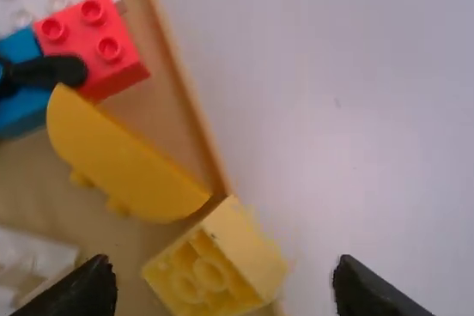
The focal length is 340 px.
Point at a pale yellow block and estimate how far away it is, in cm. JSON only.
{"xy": [222, 270], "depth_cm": 11.2}
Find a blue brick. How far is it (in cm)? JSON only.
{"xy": [18, 114], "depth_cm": 12.6}
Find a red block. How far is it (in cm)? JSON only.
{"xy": [88, 29], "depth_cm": 12.8}
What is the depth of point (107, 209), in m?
0.143
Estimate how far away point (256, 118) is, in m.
0.144
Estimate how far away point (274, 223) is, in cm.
14.2
